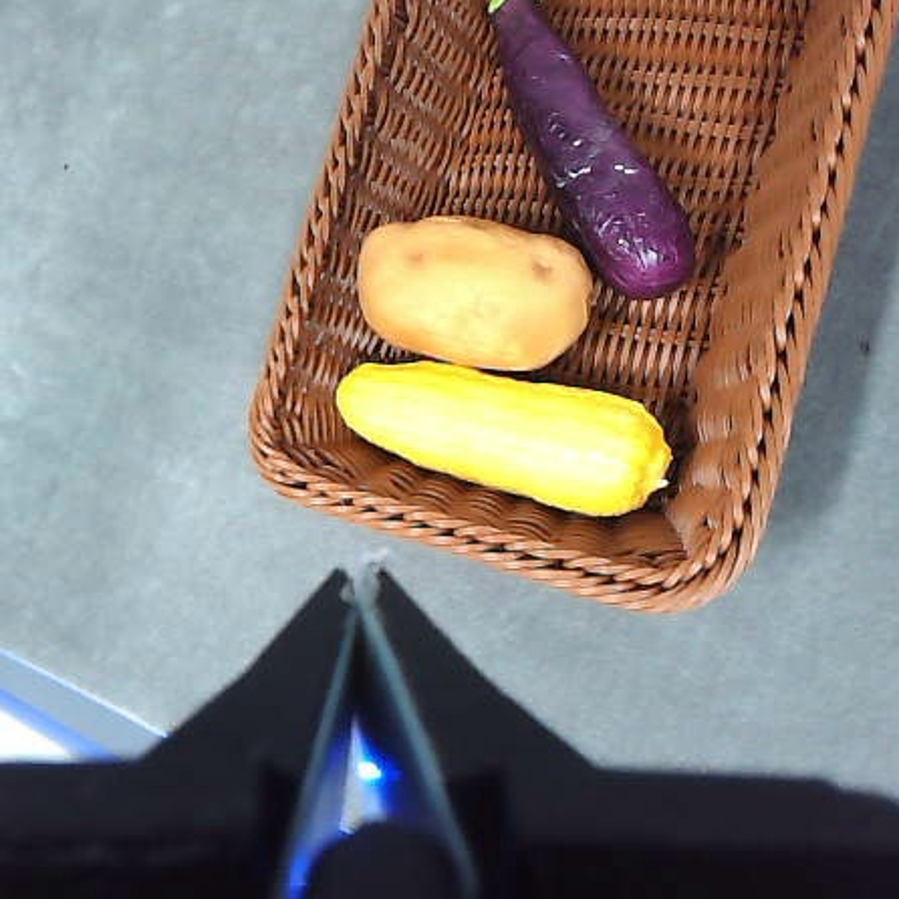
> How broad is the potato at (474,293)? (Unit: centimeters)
Around 5.5cm across.
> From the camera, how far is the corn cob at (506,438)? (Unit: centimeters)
Around 33.7cm.
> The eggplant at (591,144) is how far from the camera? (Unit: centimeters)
It's 34.4cm away.
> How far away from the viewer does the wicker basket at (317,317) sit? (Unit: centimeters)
Close to 37.4cm.
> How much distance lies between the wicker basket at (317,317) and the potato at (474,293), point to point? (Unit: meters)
About 0.073m.
